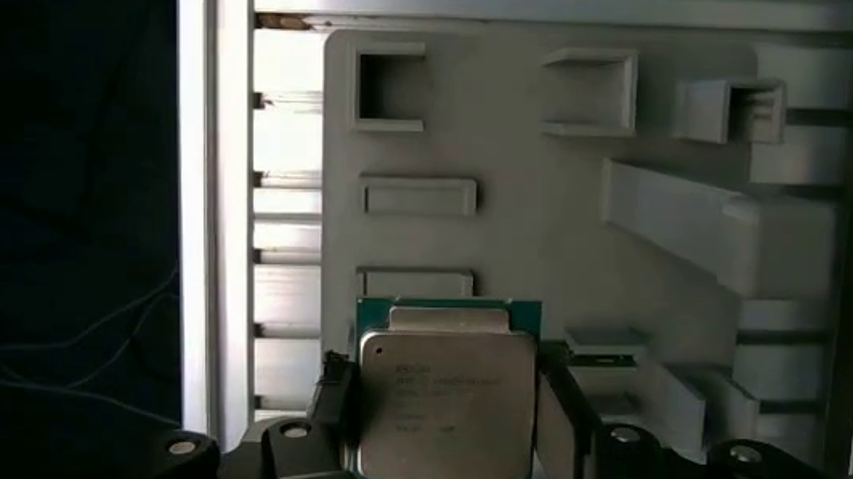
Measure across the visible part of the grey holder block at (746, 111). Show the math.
Real size ~ 4.7 cm
Opposite edges: (677, 111), (784, 111)
Size in pixels = 784 - 677 = 107 px
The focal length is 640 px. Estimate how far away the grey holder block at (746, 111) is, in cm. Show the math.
Depth = focal length * real size / size in pixels = 640 * 4.7 / 107 = 28.1 cm
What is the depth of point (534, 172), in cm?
31.7
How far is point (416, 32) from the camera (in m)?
0.310
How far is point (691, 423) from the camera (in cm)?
29.8
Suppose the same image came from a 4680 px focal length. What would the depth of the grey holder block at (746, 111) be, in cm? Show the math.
Depth = focal length * real size / size in pixels = 4680 * 4.7 / 107 = 205.6 cm
